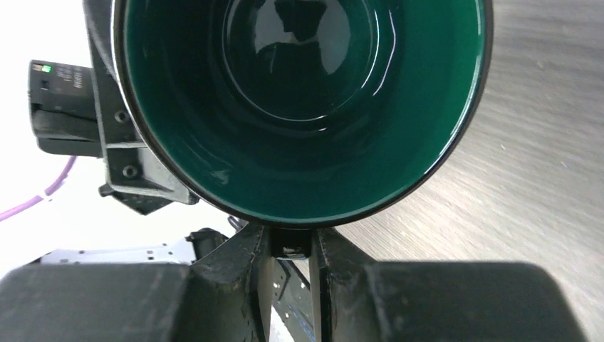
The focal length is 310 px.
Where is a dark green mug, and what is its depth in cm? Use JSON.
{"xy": [300, 100], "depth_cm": 14.5}
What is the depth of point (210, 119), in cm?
11.9
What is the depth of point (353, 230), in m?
0.413
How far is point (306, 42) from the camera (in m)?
0.141
